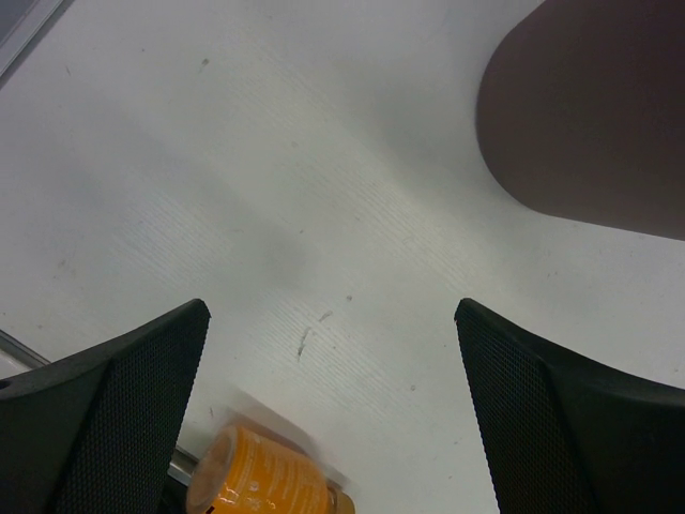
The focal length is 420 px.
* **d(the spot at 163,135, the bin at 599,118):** 10.1 in
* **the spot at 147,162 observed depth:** 11.1 in
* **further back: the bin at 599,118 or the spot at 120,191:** the spot at 120,191
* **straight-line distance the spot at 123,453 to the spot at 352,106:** 10.2 in
